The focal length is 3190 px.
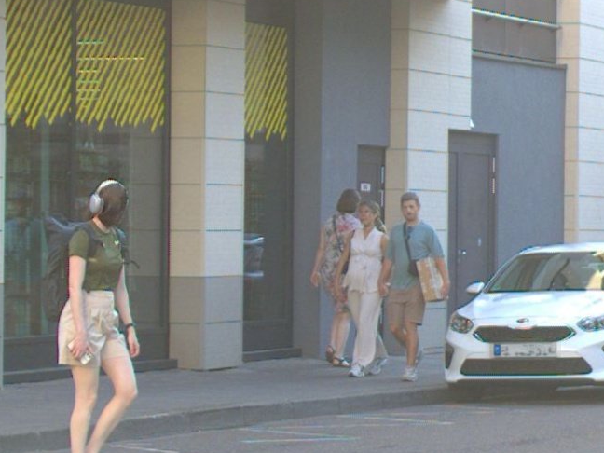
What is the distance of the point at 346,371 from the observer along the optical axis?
3065cm

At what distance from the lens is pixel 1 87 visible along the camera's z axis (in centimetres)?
2539

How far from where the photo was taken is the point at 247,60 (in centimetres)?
2980

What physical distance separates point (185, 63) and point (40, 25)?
3279 mm

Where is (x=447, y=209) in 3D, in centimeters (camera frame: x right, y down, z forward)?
(137, -16, 2998)

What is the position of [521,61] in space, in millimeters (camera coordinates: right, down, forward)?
(2560, -1908, 37163)

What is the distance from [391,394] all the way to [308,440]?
441 cm

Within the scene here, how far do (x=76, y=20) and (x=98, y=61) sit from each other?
52 centimetres

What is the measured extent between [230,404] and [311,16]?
845 centimetres

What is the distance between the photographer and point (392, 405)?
27269 mm

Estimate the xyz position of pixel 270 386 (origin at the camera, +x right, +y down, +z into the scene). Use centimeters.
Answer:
(-27, 137, 2753)

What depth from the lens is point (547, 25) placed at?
125 ft

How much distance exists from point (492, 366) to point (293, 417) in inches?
142

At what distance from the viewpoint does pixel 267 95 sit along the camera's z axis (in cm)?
3024

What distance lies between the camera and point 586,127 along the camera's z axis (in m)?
39.4

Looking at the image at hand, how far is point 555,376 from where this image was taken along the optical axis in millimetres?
28082

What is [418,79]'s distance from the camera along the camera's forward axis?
34096 millimetres

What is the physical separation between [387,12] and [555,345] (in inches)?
245
